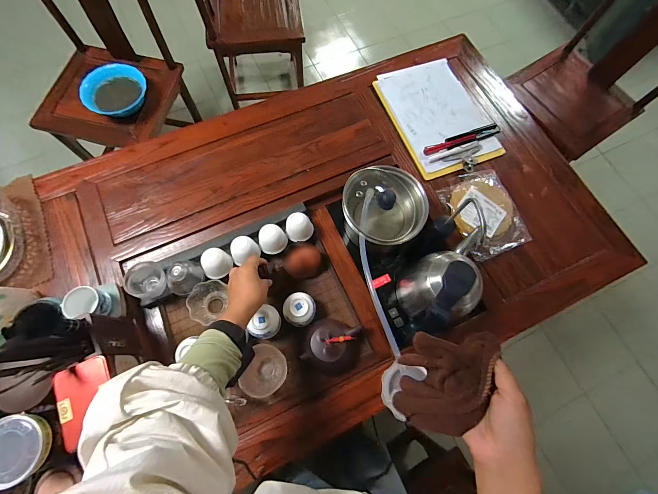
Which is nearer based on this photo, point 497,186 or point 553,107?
point 497,186

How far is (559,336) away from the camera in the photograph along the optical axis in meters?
1.346

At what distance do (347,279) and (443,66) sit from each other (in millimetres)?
670

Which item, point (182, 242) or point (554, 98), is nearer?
point (182, 242)

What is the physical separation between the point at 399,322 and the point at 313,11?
2155 mm

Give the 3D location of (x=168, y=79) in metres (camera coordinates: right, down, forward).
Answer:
(-0.636, -0.664, 1.244)

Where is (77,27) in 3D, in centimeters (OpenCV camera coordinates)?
(-94.8, -82.5, 118.4)

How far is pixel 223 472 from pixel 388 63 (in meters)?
1.000

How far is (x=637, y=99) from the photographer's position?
4.195 ft

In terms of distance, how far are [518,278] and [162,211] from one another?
829mm

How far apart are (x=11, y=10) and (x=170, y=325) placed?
217.5cm

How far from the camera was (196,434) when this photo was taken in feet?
1.039

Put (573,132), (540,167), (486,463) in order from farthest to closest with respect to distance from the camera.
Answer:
1. (573,132)
2. (540,167)
3. (486,463)

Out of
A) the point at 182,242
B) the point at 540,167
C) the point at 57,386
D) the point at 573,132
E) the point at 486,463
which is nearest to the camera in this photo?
the point at 486,463

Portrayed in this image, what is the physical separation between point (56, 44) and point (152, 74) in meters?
1.141

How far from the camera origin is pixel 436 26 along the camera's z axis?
6.481 feet

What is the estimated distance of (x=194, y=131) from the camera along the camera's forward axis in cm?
78.7

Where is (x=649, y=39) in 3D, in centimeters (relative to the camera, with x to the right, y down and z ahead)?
(119.6, -77.5, 117.3)

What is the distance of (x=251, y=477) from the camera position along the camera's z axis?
55.1cm

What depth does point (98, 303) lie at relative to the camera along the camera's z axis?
1.893 feet

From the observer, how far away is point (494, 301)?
0.682m

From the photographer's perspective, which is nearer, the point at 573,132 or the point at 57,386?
the point at 57,386

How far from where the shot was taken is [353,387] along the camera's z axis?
63.4 cm
